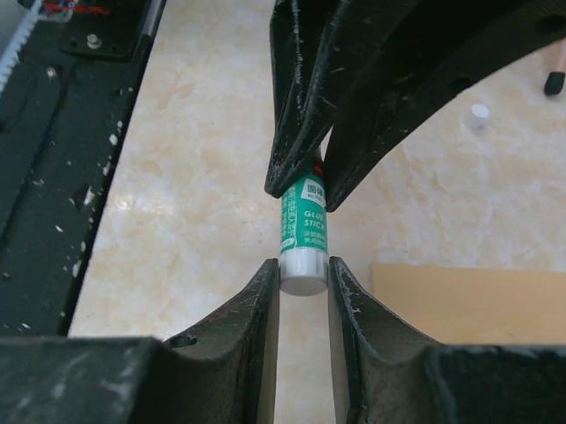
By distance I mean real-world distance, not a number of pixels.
Prompt: What is the distance between the spot at pixel (403, 301) and the spot at pixel (46, 314), measured point to point?
Response: 27.6 centimeters

Prompt: How much farther away does the spot at pixel (438, 317) sit than the spot at pixel (237, 365)?
Response: 24.7 centimeters

Prompt: How far away does the spot at pixel (46, 314) sit from the point where this was shot?
Response: 29.5 centimeters

Prompt: How far off is the spot at pixel (31, 325) from whoever took this picture?
Response: 29.1 centimeters

